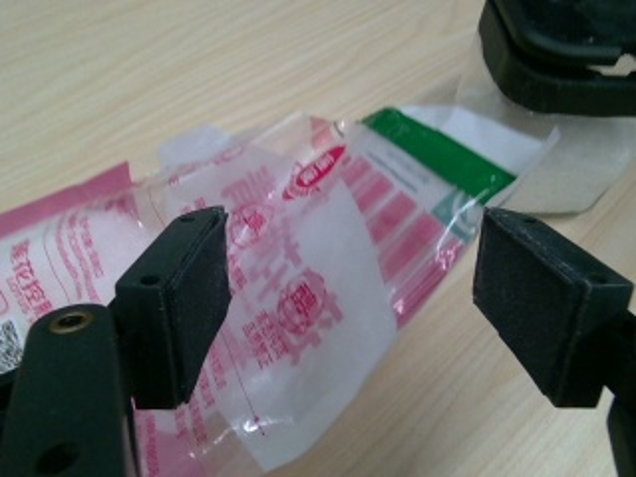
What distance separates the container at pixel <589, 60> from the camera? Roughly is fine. About 15 centimetres.
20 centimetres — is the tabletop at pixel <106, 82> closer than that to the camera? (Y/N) N.
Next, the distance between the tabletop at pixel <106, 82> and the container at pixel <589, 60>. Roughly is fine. About 26 centimetres.
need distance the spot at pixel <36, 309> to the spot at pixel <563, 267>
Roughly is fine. About 16 centimetres.
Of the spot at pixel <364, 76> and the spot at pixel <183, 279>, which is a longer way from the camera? The spot at pixel <364, 76>.
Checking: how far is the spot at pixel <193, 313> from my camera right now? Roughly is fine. About 8 centimetres.
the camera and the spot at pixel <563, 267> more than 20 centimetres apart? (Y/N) N.
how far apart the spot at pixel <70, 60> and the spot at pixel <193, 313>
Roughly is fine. About 28 centimetres.
